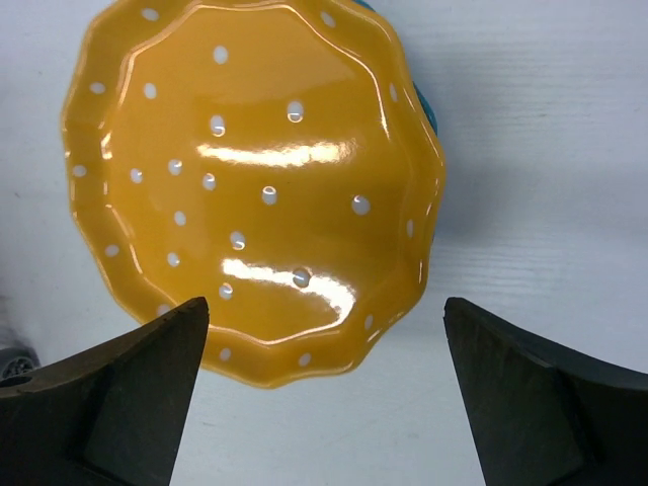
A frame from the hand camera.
what is distance between the spot at (395, 242) and the spot at (431, 166)
1) 2 cm
2) 4 cm
Answer:
2)
Tell me how far it is between the spot at (28, 341) and the spot at (581, 314).
1) 39 cm
2) 26 cm
3) 88 cm
4) 59 cm
Answer:
1)
How far is the spot at (28, 341) from me, looking through this camera?
1) 32 cm
2) 22 cm
Answer:
1)
